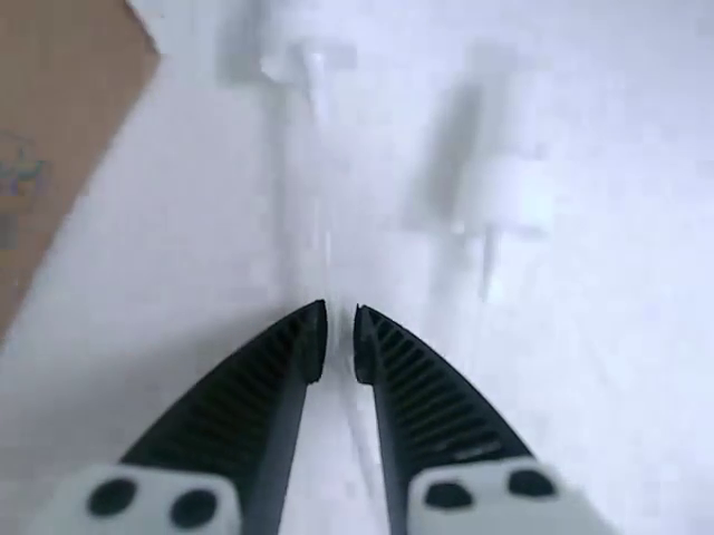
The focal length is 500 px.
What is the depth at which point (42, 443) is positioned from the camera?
0.483 feet

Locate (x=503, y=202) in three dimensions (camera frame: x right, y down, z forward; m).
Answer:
(0.043, -0.021, 0.161)

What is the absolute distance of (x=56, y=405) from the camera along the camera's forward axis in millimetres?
148

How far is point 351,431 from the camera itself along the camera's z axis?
159 mm

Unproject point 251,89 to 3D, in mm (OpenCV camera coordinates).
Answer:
(-36, -55, 156)

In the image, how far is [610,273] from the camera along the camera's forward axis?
16.4 centimetres

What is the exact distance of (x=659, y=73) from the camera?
0.162 meters

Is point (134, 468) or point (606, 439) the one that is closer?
point (134, 468)

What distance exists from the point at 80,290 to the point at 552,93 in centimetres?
15.8

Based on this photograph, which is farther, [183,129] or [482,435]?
[183,129]

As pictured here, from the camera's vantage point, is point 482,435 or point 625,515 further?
point 625,515

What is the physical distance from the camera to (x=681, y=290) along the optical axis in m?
0.165

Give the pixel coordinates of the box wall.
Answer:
(61, 124)

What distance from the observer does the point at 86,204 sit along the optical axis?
15.0cm

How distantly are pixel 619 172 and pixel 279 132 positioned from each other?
0.109 m

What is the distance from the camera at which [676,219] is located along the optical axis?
16.4cm

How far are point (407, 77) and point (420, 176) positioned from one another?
3.2cm

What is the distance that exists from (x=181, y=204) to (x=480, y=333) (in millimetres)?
102
